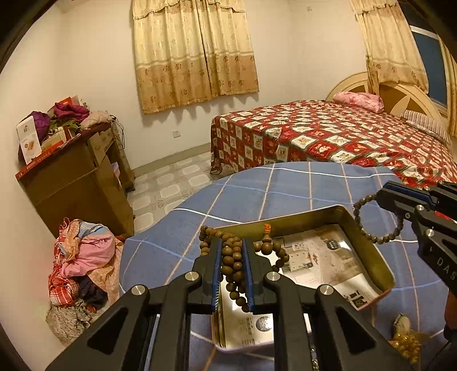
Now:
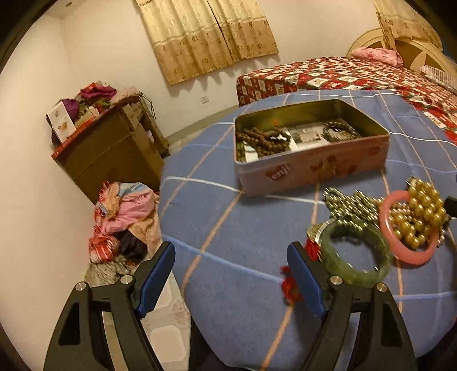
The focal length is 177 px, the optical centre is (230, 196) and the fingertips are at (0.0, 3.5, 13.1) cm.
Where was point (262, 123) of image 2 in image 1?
[242, 230]
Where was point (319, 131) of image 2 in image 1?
[311, 249]
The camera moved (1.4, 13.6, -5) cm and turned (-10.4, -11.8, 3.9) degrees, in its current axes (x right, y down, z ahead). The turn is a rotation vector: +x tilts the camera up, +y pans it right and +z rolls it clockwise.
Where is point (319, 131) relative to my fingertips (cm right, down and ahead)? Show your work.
In image 1: (311, 249)
Lens distortion: too large to triangulate
Depth by eye ≈ 25.6 cm
Right of the camera ≈ 15.1 cm
Down from the camera ≈ -11.1 cm
From the fingertips = (right, down, depth) - fingertips = (15.1, -11.1, 25.6) - (0.0, 3.5, 13.1) = (15.1, -14.6, 12.5) cm
Between the fingers? no
